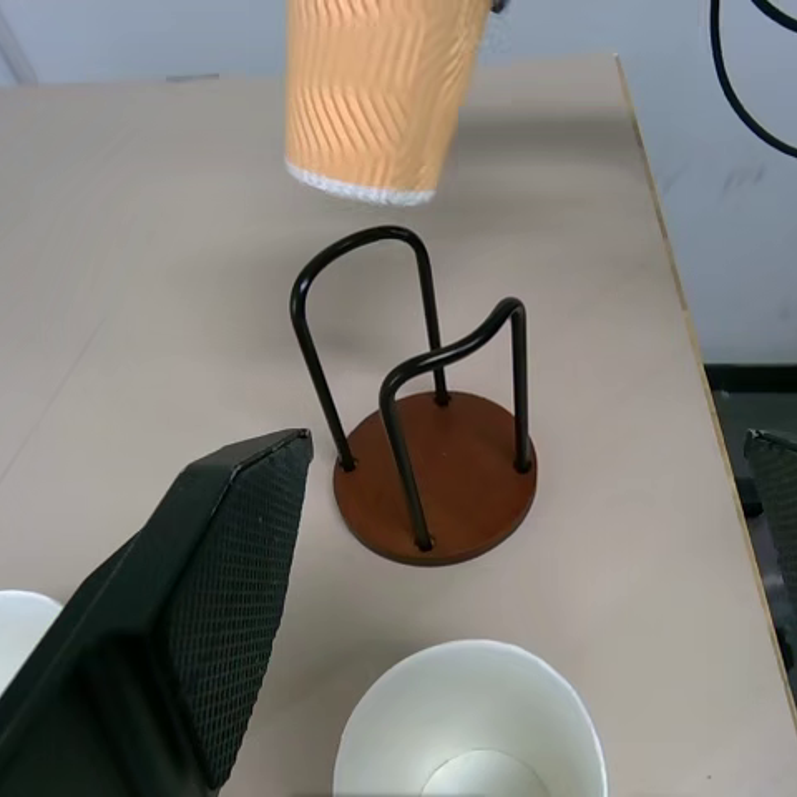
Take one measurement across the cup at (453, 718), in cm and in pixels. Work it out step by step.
True size ~ 6.7 cm
Opposite edges: (351, 718), (590, 718)
Apparent size = 590 - 351 = 239 px
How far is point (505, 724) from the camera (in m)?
0.22
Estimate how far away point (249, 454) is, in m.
0.08
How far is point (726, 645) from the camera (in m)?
0.26
